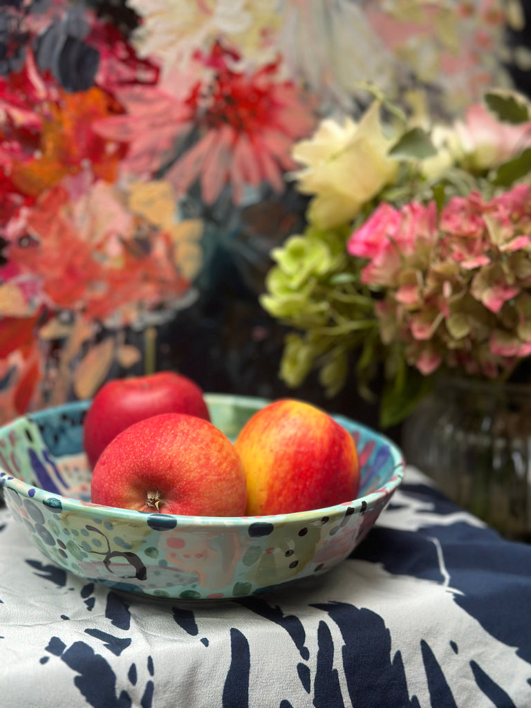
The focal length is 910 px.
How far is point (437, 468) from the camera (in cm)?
67.1
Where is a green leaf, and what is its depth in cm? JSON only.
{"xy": [403, 398], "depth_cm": 64.6}
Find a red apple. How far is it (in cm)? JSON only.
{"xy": [171, 469], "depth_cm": 45.6}
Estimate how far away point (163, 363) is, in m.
0.673
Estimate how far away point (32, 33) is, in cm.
59.7
